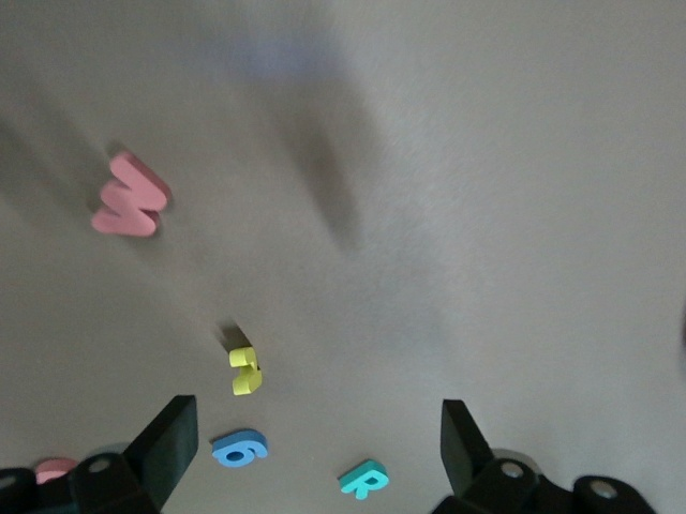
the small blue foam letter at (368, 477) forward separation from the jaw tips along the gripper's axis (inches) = 5
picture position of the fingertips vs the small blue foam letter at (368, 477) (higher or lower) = higher
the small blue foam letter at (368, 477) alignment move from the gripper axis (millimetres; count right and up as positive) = 26, -107
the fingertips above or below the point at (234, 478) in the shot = above
